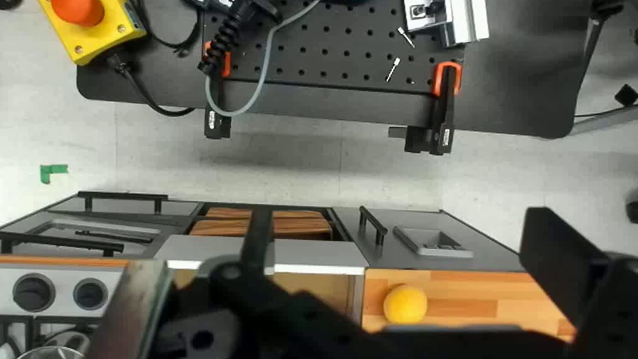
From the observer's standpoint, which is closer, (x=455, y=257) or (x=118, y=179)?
(x=455, y=257)

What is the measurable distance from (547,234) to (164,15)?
0.507m

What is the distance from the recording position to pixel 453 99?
59.2 cm

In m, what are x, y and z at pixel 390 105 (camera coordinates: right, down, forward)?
(0.092, -0.095, 0.587)

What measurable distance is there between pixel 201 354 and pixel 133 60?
1.647ft

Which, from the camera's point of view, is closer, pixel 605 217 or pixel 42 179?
pixel 42 179

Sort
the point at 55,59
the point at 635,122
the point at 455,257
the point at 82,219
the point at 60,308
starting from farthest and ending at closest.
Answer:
the point at 635,122
the point at 55,59
the point at 82,219
the point at 455,257
the point at 60,308

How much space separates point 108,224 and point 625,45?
4.863 ft

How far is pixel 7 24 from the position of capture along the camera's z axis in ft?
3.911

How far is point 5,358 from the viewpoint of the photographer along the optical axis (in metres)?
0.683

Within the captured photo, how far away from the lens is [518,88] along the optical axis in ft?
1.977

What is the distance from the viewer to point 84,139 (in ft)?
4.072

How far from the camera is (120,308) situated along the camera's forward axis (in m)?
0.101

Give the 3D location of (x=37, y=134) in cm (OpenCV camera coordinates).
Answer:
(-75.4, -12.0, 123.0)

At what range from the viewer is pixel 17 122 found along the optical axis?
122.2 centimetres

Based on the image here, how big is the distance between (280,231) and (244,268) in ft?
3.019

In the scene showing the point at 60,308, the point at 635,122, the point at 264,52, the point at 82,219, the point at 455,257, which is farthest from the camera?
the point at 635,122

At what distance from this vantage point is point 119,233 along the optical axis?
3.160 feet

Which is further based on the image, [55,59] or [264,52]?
[55,59]

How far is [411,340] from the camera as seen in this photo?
0.092 meters

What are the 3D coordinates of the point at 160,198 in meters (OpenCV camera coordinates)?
(-0.400, 0.048, 1.156)

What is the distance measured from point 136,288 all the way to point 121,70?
0.485 metres

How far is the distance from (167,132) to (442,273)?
2.791 feet
